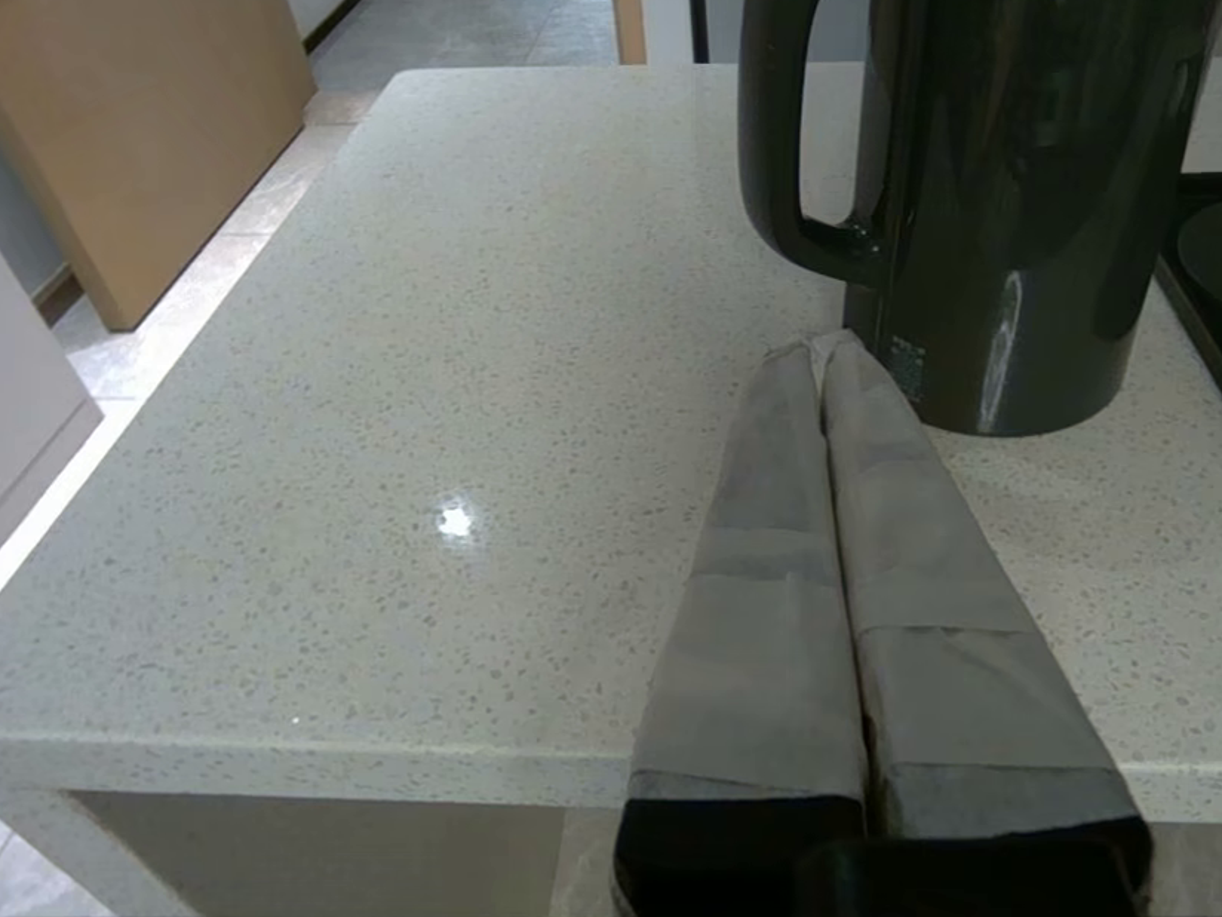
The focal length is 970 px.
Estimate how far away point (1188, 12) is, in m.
0.329
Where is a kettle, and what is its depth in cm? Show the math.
Location: (1037, 152)
Opposite edges: (737, 151), (1182, 161)
Span in pixels = sqrt((1182 - 737)**2 + (161 - 151)**2) = 445 px
Physical span ~ 17.3 cm
Distance = focal length * physical span / span in pixels = 970 * 17.3 / 445 = 37.7 cm
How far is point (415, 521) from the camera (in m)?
0.434
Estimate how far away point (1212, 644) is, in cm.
36.3
